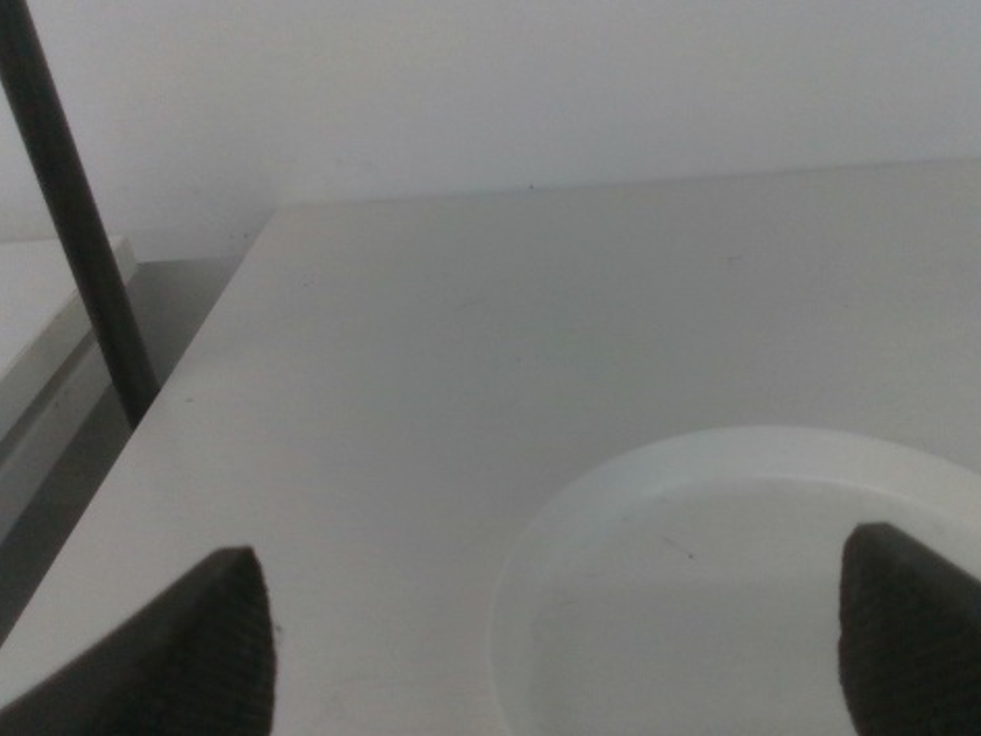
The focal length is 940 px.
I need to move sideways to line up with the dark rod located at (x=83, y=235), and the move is 193 millimetres to the left.
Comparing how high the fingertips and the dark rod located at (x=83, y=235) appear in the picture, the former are lower.
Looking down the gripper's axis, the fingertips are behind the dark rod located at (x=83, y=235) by 292 millimetres.
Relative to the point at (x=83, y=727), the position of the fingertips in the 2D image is higher.
